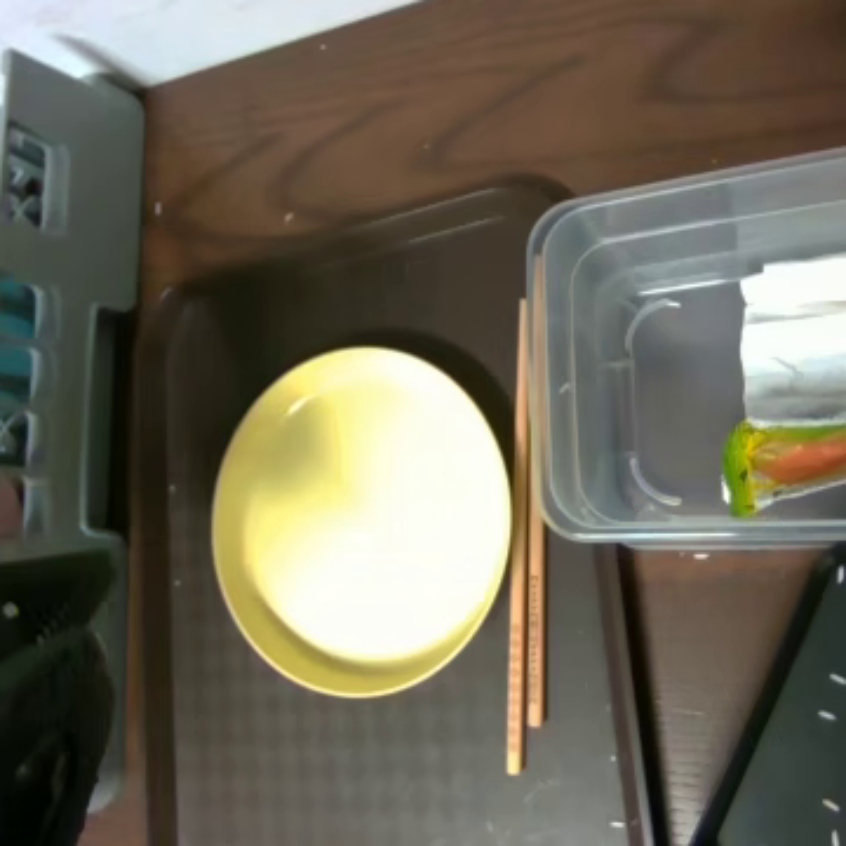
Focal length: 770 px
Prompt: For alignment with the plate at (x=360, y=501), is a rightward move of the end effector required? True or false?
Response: False

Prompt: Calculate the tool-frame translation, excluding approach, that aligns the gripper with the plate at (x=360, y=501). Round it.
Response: Left 7 centimeters and down 15 centimeters

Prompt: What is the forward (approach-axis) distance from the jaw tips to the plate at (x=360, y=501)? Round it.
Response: 30 centimeters

